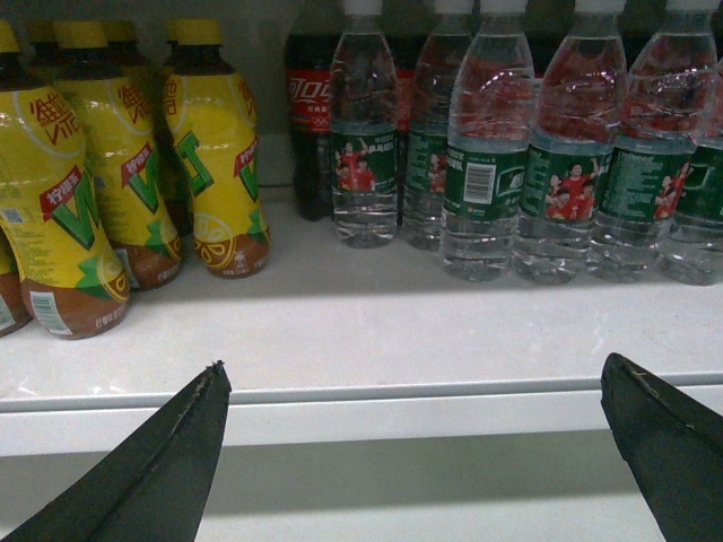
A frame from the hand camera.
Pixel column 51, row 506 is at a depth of 6.3 centimeters.
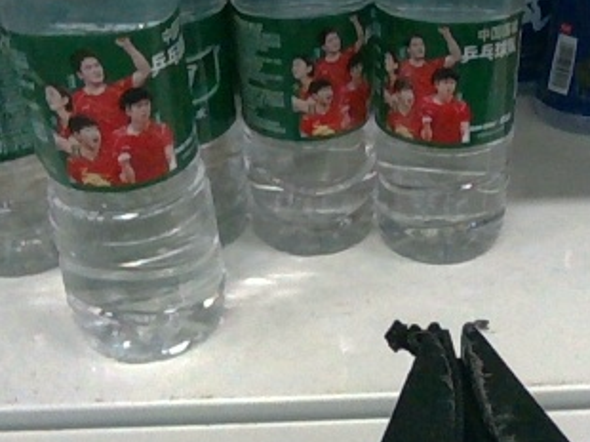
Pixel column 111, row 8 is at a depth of 23.7 centimeters.
